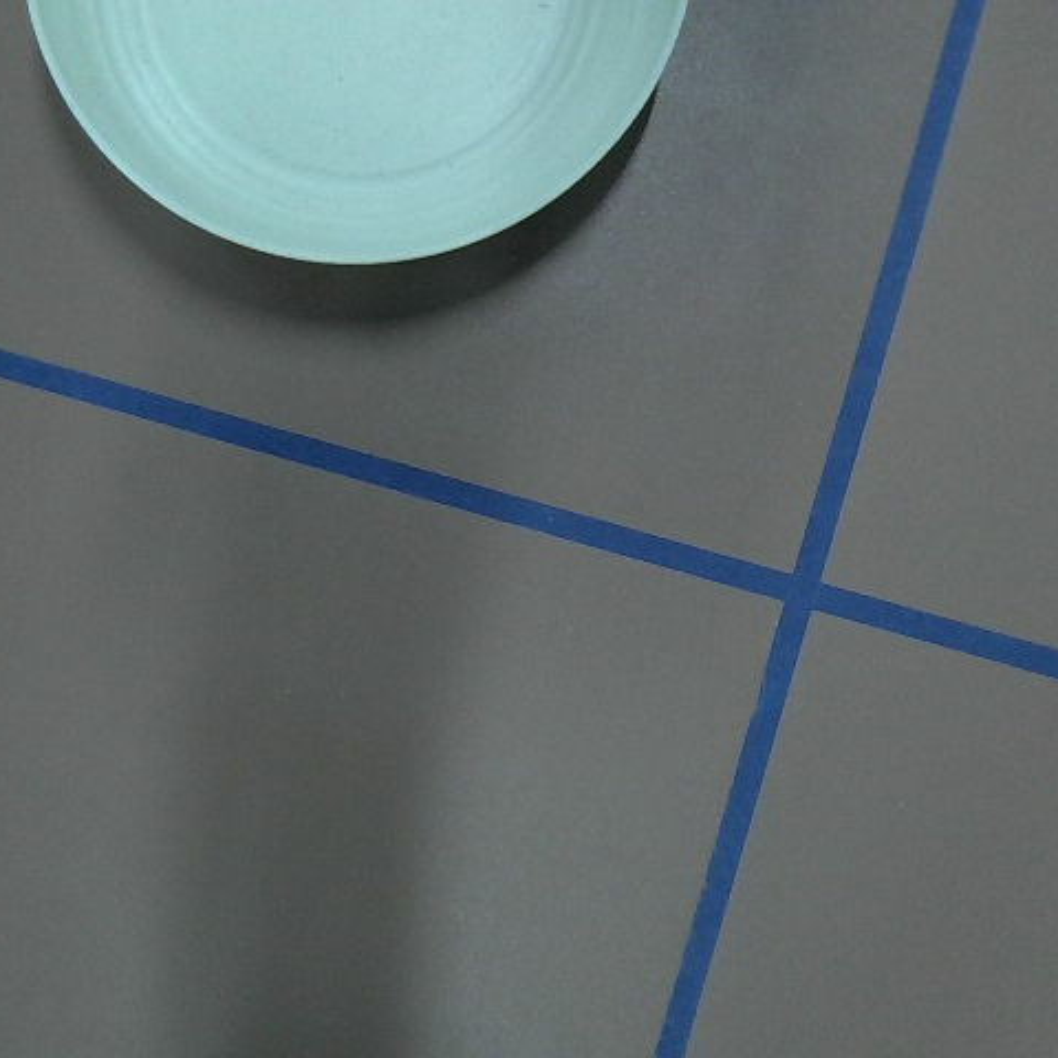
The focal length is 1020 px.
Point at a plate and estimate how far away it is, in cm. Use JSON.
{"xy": [318, 131], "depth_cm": 36.3}
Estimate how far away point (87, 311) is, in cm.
37.2
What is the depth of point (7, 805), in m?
0.371
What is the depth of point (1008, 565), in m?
0.364
